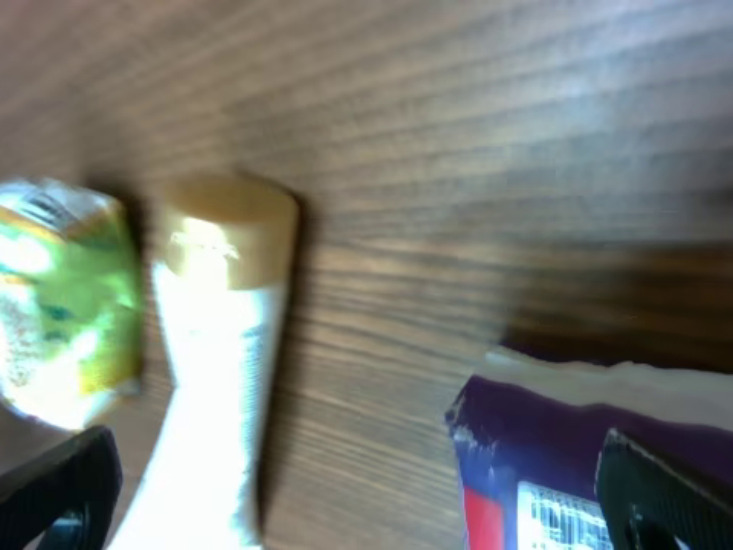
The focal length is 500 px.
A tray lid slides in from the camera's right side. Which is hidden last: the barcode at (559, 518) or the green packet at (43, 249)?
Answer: the green packet
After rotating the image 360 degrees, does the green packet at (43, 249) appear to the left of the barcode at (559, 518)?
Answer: yes
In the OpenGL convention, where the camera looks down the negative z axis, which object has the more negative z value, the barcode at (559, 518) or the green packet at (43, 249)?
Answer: the green packet
